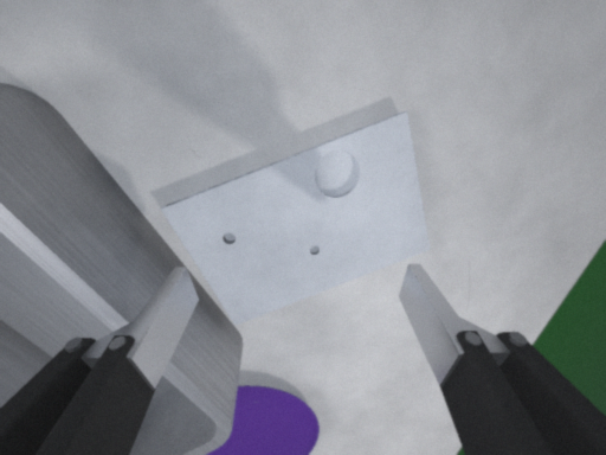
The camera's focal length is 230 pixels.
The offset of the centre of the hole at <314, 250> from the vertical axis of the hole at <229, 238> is 0.059m.
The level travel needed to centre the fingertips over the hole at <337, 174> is 0.058m.
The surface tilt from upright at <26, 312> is 90°.
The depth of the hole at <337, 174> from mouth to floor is 0.005m.
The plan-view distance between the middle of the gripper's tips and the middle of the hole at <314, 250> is 0.018m.
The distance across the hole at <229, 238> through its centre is 0.008m.
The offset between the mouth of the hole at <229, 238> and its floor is 0.006m.
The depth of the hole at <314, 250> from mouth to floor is 0.004m.
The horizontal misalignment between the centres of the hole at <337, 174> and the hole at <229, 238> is 0.082m.
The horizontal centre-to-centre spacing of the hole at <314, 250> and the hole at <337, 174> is 0.055m.
